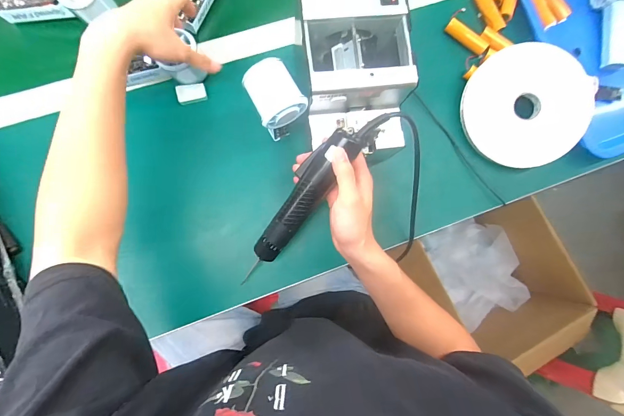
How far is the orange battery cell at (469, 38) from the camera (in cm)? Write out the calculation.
Endpoints: (447, 23), (485, 51)
Physical size ≈ 7.5 cm
Size in pixels = √((485 - 447)² + (51 - 23)²) = 47 px
Focal length ≈ 330 px
Depth = focal length × physical size / size in pixels = 330 × 7.5 / 47 = 52.7 cm
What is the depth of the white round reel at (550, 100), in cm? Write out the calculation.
Endpoints: (459, 106), (595, 105)
Physical size ≈ 20.3 cm
Size in pixels = √((595 - 459)² + (106 - 105)²) = 136 px
Depth = focal length × physical size / size in pixels = 330 × 20.3 / 136 = 49.3 cm
